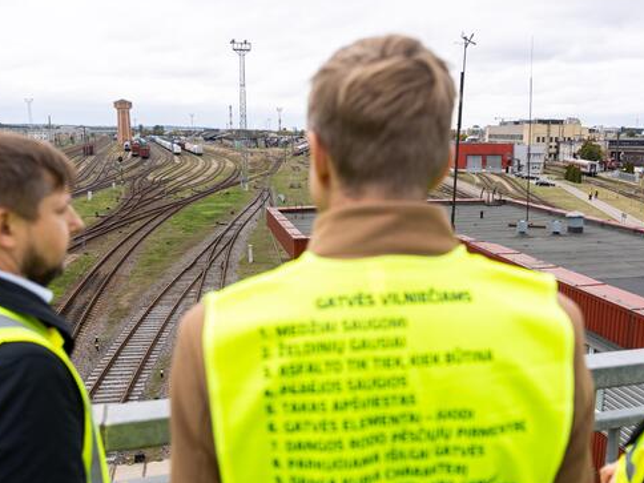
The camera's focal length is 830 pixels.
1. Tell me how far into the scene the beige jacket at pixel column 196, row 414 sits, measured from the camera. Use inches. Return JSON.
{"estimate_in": 40.7}
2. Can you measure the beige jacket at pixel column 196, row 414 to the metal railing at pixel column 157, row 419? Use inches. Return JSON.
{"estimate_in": 16.7}
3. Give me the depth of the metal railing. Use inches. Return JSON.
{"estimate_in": 56.1}
